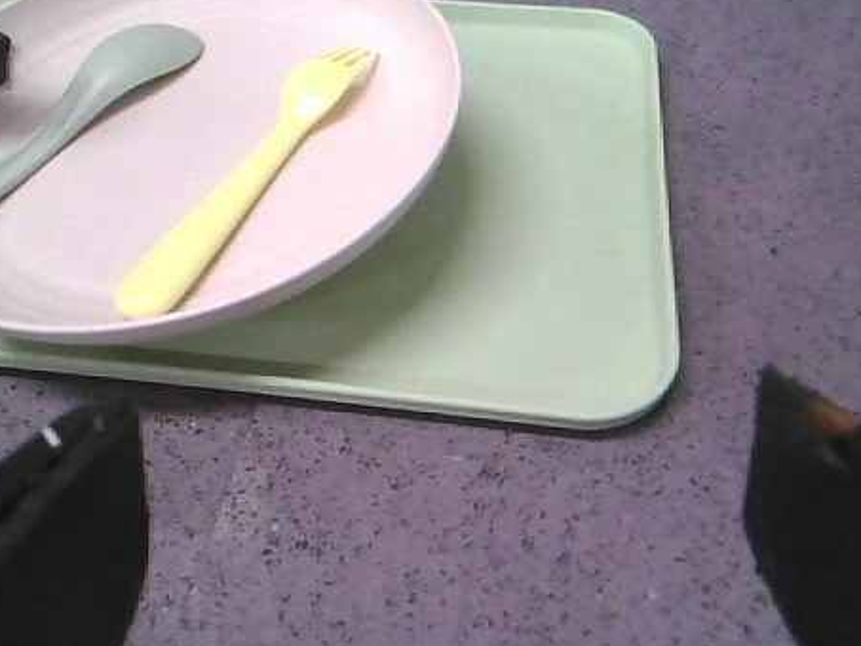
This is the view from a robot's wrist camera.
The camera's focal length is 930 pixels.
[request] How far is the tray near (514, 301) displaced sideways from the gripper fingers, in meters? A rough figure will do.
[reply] 0.03 m right
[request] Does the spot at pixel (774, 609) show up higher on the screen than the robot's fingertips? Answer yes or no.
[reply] no
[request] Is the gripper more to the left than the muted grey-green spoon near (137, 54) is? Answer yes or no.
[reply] no
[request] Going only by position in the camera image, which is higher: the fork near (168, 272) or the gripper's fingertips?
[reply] the fork near (168, 272)
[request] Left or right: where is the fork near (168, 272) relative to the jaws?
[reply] left
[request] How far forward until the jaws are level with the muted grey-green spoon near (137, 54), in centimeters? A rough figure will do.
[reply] approx. 34 cm
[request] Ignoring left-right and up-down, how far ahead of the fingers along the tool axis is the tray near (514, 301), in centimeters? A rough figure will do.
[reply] approx. 23 cm
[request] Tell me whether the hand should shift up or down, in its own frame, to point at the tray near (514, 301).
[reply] down
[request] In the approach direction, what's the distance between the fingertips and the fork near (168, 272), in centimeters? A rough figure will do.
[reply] approx. 22 cm
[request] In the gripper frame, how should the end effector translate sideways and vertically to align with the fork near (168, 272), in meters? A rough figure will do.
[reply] 0.10 m left and 0.08 m down
